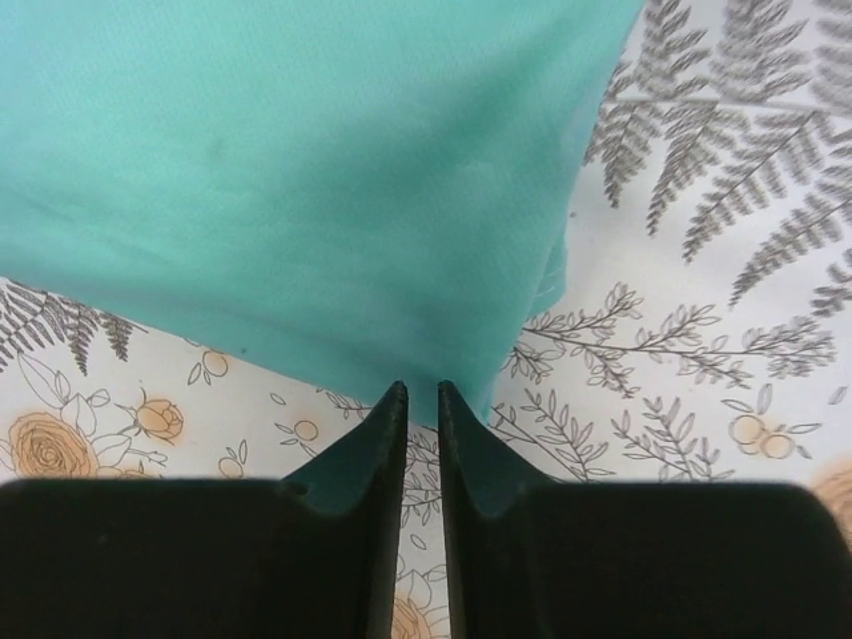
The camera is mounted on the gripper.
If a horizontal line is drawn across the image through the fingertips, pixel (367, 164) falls above it.
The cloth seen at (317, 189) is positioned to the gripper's left.
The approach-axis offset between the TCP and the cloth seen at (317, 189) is 3cm.
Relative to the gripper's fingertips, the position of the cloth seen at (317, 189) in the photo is higher.
